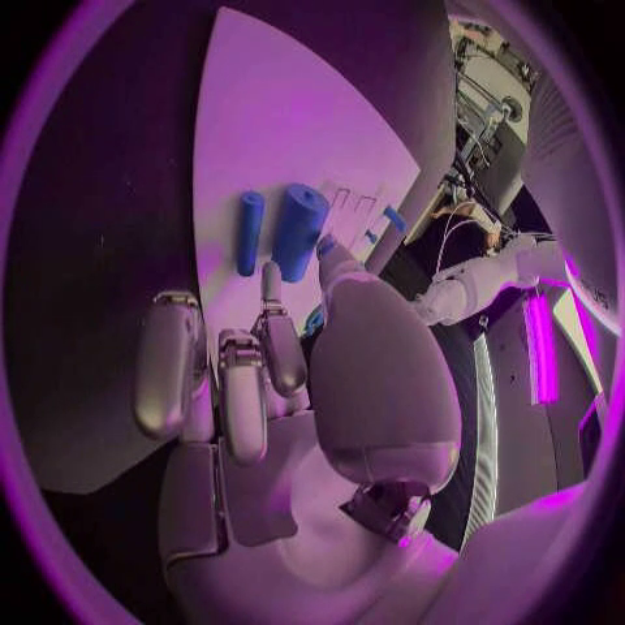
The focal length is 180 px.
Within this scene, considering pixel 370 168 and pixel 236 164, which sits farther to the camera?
pixel 370 168

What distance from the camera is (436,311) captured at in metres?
0.359

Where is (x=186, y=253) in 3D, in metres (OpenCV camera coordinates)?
(-0.077, -0.030, 0.094)

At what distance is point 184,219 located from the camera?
80 millimetres

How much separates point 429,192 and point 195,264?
644mm

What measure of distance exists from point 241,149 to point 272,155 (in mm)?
22

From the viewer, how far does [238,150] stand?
75mm

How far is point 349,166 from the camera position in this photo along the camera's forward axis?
140 millimetres

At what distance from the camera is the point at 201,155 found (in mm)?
63

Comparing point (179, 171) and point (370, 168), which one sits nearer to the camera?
point (179, 171)

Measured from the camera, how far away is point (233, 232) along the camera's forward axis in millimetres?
109

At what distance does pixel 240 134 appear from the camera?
0.069 meters

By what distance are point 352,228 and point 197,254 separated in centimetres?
16.4

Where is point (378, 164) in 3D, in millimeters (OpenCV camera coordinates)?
(82, -136, 166)

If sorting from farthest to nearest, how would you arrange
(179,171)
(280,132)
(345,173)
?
(345,173) → (280,132) → (179,171)

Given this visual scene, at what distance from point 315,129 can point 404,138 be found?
0.523 ft

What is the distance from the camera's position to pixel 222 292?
0.138 m

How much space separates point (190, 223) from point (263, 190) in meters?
0.050

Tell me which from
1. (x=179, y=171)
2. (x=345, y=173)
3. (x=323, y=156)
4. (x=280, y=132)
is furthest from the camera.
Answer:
(x=345, y=173)

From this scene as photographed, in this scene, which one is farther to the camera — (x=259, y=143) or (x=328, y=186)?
(x=328, y=186)

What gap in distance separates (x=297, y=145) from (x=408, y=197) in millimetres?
351

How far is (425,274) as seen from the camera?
203.9 cm

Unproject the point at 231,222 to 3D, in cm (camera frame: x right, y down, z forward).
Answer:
(-5.0, -4.7, 10.2)
